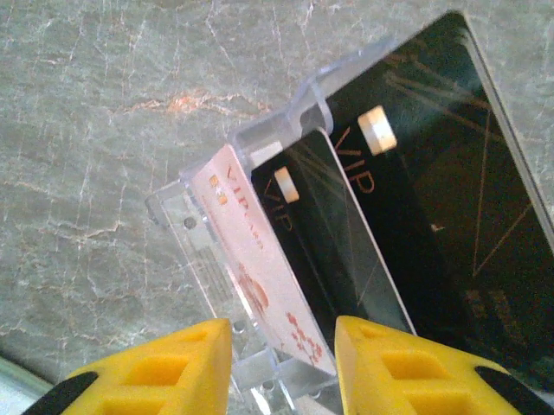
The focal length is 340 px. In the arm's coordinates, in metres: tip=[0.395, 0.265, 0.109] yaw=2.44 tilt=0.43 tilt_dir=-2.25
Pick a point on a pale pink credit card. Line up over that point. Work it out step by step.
Pale pink credit card: pixel (229, 202)
Going straight down, the gripper lands at: (283, 266)
Error right in the image ≈ -0.019 m
Error up in the image ≈ 0.035 m
Image right, in the arm's axes = (cos(yaw), sin(yaw)) = (cos(2.44), sin(2.44)) = (-0.764, 0.645)
Image up, in the arm's axes = (-sin(yaw), cos(yaw)) = (-0.645, -0.764)
Move = error right * image right + error up * image up = -0.019 * (-0.764, 0.645) + 0.035 * (-0.645, -0.764) = (-0.008, -0.039) m
Goal = tip + move = (0.395, 0.265) + (-0.008, -0.039) = (0.387, 0.226) m
Distance to move = sqrt((-0.008)^2 + (-0.039)^2) = 0.040 m
Lined up before the move (within 0.02 m)? 0.040 >= 0.02, so no
